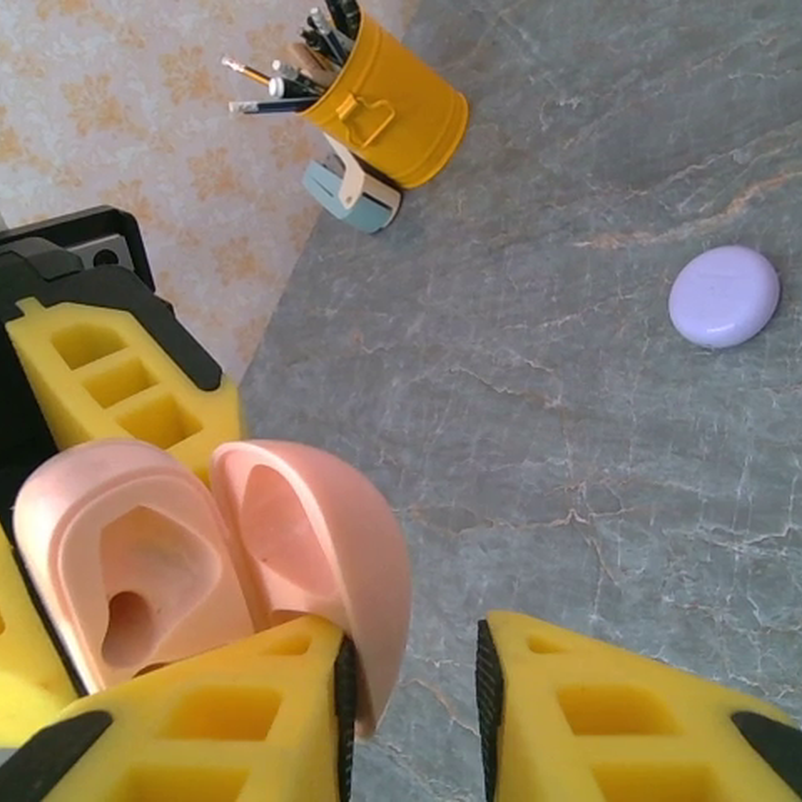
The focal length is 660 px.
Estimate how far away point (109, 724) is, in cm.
6.2
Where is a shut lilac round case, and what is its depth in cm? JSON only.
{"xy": [724, 296], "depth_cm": 29.9}
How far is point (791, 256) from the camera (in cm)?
30.2
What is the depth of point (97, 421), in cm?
10.7
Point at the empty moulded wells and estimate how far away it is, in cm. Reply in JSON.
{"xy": [129, 575], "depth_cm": 8.2}
